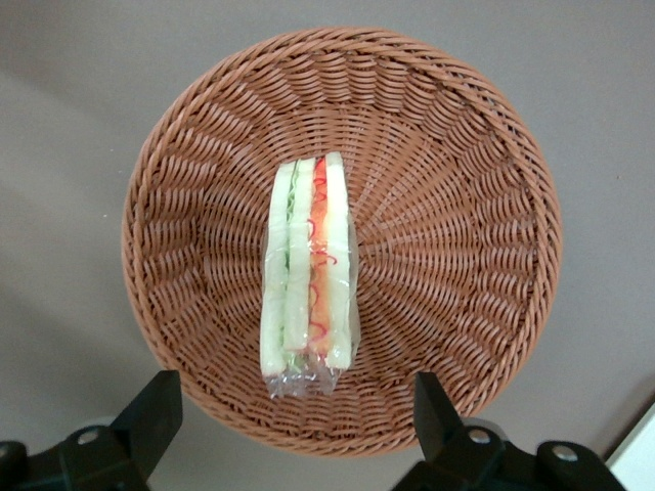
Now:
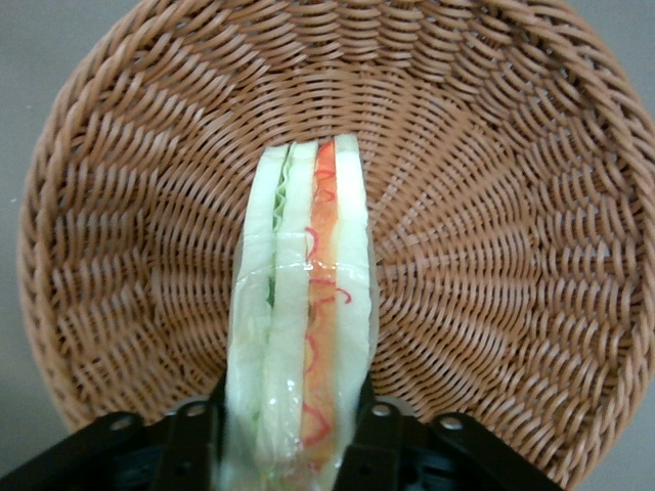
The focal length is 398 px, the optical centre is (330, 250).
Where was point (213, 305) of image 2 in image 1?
[247, 280]
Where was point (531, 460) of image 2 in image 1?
[474, 375]
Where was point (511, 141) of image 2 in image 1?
[451, 151]
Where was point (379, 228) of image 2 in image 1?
[359, 219]
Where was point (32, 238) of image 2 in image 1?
[130, 240]
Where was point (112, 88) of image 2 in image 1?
[174, 140]
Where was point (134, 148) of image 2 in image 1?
[188, 176]
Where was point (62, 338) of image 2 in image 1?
[152, 305]
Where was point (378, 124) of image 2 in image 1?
[354, 146]
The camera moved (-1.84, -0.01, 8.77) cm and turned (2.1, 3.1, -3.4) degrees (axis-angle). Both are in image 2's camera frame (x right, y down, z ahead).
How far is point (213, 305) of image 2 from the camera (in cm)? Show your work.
In image 1: (247, 280)
Lens distortion: small
Corrected for the turn = (247, 280) rotated by (-2.1, -3.1, 3.4) degrees = (222, 289)
Shift in y = 289 - 305 = -16 px
Pixels from centre = 289 - 250 = 39 px
Depth = (focal length × move down - pixels from centre × move ahead) / shift = (398 × (-0.01) - 39 × 8.77) / (-16) = (-3.98 - 342.03) / (-16) = -346.01 / (-16) = 21.6 cm
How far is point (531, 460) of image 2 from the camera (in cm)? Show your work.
In image 1: (474, 375)
Lens distortion: small
Corrected for the turn = (474, 375) rotated by (-2.1, -3.1, 3.4) degrees = (444, 397)
Shift in x = 444 - 531 = -87 px
Pixels from centre = 444 - 330 = 114 px
Depth = (focal length × move right - pixels from centre × move ahead) / shift = (398 × (-1.84) - 114 × 8.77) / (-87) = (-732.32 - 999.78) / (-87) = -1732.1 / (-87) = 19.9 cm
